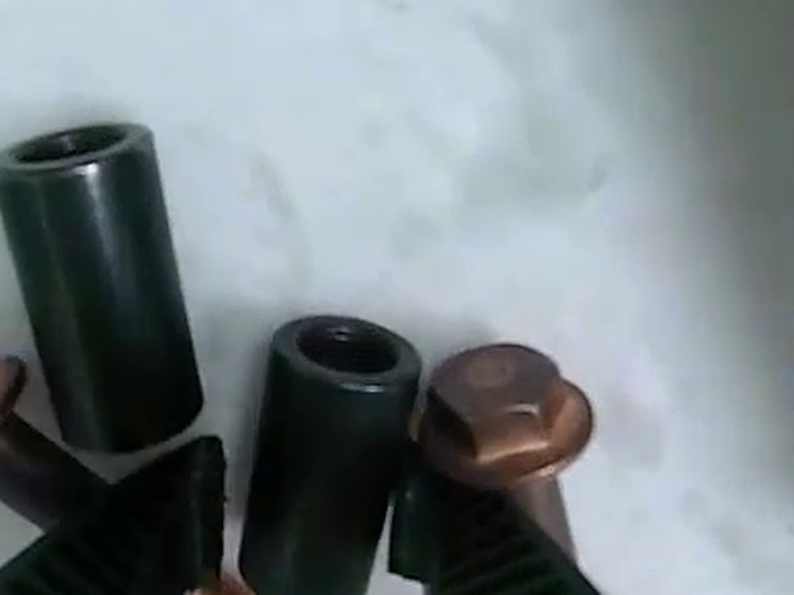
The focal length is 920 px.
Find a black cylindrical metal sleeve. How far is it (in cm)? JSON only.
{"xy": [81, 197], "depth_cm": 10.3}
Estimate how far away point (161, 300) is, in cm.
11.2
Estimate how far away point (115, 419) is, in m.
0.12
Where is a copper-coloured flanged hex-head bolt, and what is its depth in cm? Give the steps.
Location: (505, 423)
Endpoints: (488, 487), (561, 376)
Size in the image = √((561 - 488)² + (487 - 376)²) = 133 px
Actual size ≈ 1.7 cm
Depth = focal length · actual size / size in the image = 920 · 1.7 / 133 = 11.8 cm
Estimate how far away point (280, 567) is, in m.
0.12
